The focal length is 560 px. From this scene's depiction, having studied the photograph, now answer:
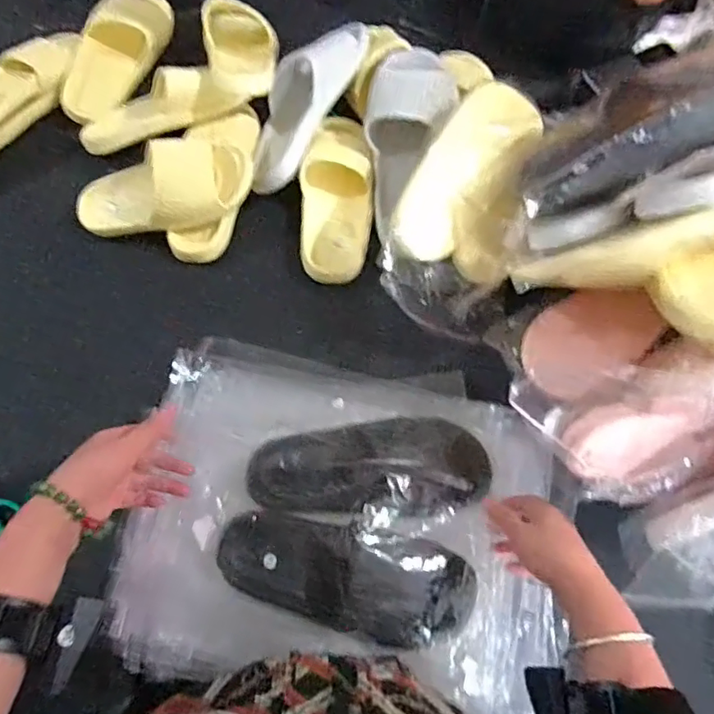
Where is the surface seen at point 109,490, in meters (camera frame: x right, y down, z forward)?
(-0.218, 0.117, 0.477)

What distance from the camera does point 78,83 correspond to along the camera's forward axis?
785 millimetres

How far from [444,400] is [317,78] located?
1.452ft

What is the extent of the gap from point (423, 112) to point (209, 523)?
0.551 m

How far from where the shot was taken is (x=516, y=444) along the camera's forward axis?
63.7cm

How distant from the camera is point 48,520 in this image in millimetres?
419

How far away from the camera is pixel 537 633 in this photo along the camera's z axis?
0.572 metres

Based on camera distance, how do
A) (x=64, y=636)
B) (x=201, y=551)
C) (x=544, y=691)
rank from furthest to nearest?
1. (x=201, y=551)
2. (x=544, y=691)
3. (x=64, y=636)

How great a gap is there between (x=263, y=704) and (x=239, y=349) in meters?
0.418

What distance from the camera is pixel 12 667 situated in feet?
1.248

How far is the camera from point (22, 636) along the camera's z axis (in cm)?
38.9

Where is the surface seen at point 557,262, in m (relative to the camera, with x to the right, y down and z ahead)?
(0.197, -0.094, 0.568)

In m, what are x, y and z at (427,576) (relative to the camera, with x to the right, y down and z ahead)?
(0.068, 0.215, 0.554)

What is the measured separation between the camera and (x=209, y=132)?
2.529 ft

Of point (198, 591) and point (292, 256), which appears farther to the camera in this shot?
point (292, 256)

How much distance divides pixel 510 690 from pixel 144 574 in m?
0.385

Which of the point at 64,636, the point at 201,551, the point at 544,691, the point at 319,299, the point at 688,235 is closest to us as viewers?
the point at 64,636

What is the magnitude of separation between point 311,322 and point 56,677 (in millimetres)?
444

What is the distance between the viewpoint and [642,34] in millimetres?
838

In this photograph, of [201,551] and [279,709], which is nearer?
[279,709]

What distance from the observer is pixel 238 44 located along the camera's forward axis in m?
0.764

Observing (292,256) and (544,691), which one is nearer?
(544,691)

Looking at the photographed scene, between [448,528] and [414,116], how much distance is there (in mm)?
487
